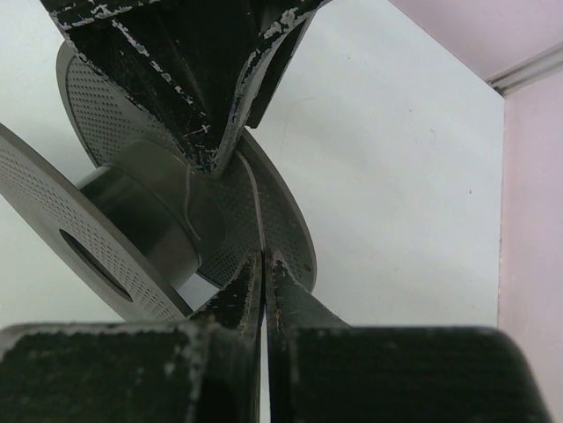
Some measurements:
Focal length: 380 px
more distant of the point at (x=323, y=203) / the point at (x=548, y=45):
The point at (x=548, y=45)
more distant of the point at (x=3, y=143) / the point at (x=229, y=25):
The point at (x=3, y=143)
more distant of the point at (x=161, y=51) / the point at (x=56, y=401):
The point at (x=161, y=51)
depth of the point at (x=349, y=275):
42.5 centimetres
est. distance the point at (x=548, y=45) to the point at (x=323, y=203):
53.1 centimetres
distance between the point at (x=229, y=25) and the point at (x=56, y=401):
9.9 centimetres
direct distance the point at (x=349, y=275)–the point at (x=3, y=143):
35.6 centimetres
